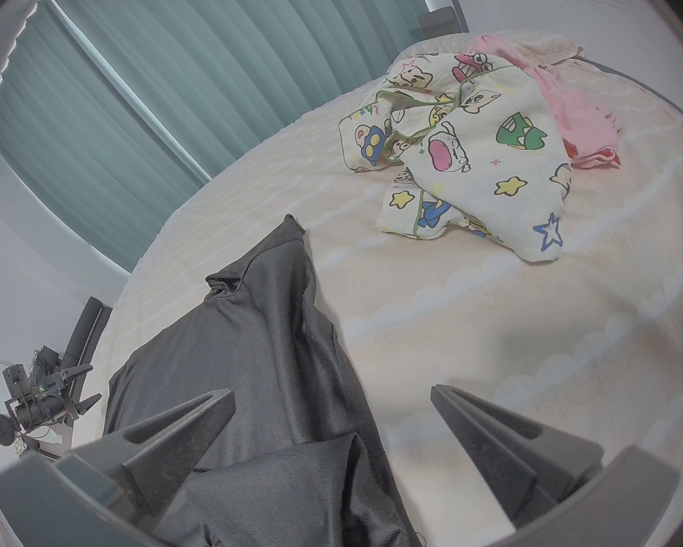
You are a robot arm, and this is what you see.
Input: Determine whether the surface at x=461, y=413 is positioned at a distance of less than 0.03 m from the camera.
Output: No.
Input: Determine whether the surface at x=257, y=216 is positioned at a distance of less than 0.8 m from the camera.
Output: Yes.
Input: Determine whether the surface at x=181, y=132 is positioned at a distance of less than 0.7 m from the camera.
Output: No.
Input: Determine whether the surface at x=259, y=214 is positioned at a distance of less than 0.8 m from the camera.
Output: Yes.
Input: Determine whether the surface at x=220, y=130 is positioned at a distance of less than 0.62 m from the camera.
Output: No.
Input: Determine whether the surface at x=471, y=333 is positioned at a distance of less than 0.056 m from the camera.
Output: No.
